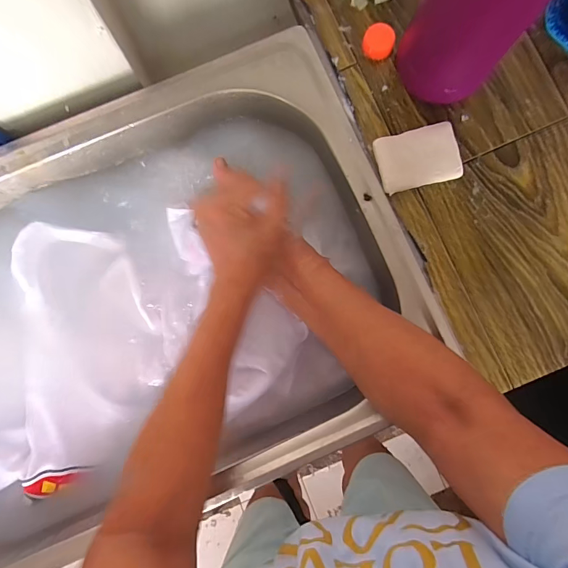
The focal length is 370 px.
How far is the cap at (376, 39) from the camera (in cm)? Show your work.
Opposite edges: (378, 22), (378, 61)
Actual span ≈ 4.0 cm
Span in the image = 61 - 22 = 39 px
Depth = focal length × actual span / span in the image = 370 × 4.0 / 39 = 37.9 cm
